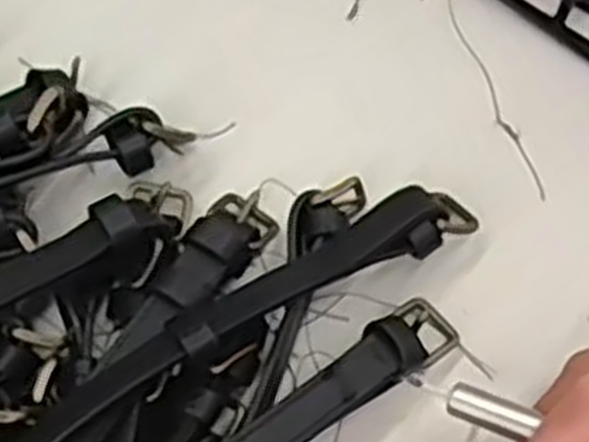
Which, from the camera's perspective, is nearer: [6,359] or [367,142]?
[6,359]

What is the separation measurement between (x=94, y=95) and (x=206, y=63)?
0.135 feet

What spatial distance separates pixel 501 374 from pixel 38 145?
16.6 centimetres

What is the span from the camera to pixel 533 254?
1.101 feet

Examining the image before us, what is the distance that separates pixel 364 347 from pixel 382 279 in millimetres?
29

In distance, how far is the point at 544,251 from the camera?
335 mm

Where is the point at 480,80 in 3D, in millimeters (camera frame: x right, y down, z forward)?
(65, -49, 358)

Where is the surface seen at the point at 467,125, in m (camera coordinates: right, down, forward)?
(0.060, -0.033, 0.354)

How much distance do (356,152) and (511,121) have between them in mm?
55

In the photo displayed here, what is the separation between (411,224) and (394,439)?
0.069 m

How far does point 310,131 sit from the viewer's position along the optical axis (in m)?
0.365

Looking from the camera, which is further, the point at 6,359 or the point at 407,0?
the point at 407,0

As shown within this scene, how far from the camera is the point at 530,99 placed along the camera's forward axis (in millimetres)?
353

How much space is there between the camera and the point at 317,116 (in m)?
0.367

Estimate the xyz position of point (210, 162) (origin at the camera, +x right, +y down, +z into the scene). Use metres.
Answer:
(-0.029, -0.020, 0.366)

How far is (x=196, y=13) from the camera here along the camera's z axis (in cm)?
38.6

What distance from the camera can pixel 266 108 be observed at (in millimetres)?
370

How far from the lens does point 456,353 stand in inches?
12.95

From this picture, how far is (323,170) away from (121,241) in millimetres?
80

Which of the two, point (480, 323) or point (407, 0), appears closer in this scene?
point (480, 323)
